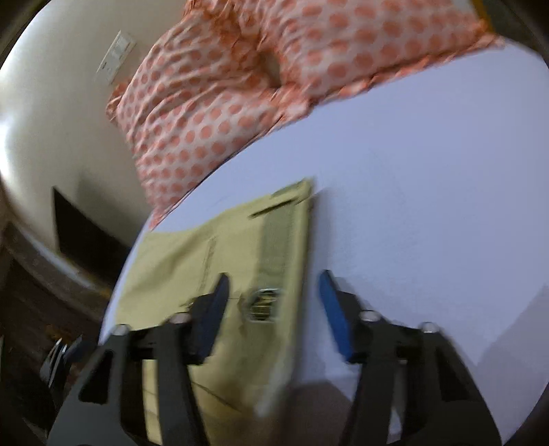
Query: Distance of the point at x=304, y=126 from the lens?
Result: Roughly 286mm.
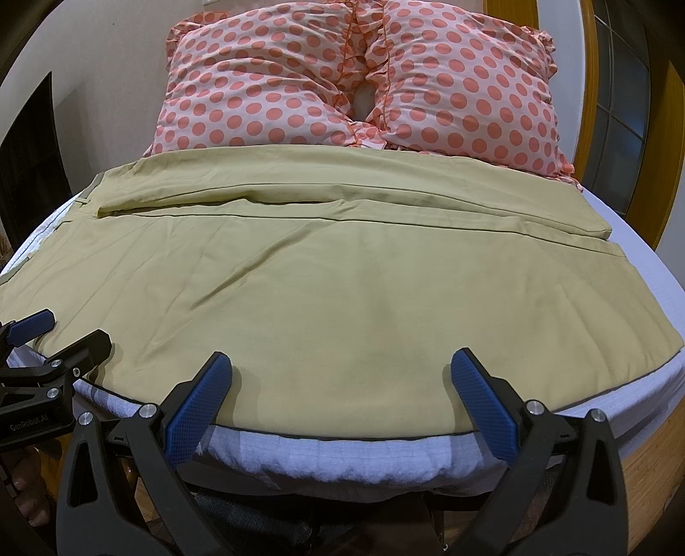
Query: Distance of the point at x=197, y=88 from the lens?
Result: Roughly 368mm.
